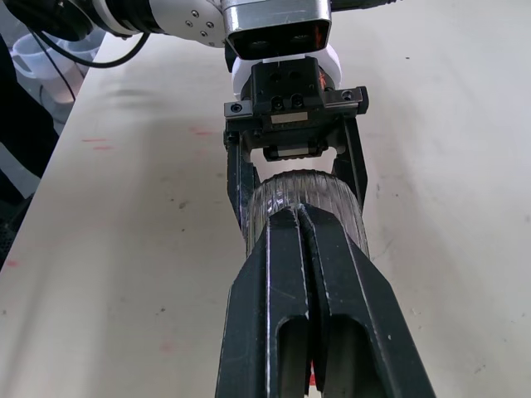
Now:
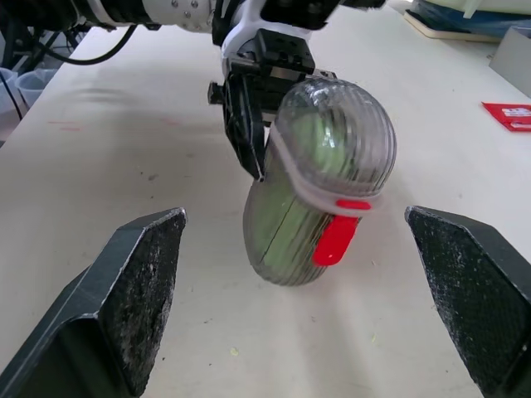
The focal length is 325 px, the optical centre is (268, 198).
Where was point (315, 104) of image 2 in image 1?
moved
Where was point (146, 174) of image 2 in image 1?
[176, 201]
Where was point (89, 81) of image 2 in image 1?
[117, 83]
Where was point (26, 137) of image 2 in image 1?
[64, 161]
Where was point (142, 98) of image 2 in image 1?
[170, 100]
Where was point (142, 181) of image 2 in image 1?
[173, 210]
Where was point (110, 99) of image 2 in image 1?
[139, 104]
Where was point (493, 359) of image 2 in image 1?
on the gripper
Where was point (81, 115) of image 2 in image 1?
[112, 129]
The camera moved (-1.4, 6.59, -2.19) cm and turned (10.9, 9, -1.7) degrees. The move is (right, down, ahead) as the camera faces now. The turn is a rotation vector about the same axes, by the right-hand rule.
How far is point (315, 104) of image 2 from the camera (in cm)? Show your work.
Same point in image 1: it moved, so can't triangulate
Depth by eye ≈ 13.8 cm
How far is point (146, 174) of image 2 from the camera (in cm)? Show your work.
Same point in image 1: (176, 201)
Lens distortion: small
Without the rotation = (176, 201) rotated by (-10.9, -9, 1.7) degrees = (114, 262)
Disparity in y = 262 - 174 = 88 px
Pixels from centre = 262 - 198 = 64 px
Depth = (focal length * move down - pixels from centre * move ahead) / disparity = (325 * 6.59 - 64 * (-2.19)) / 88 = (2141.75 - (-140.16)) / 88 = 2281.91 / 88 = 25.9 cm
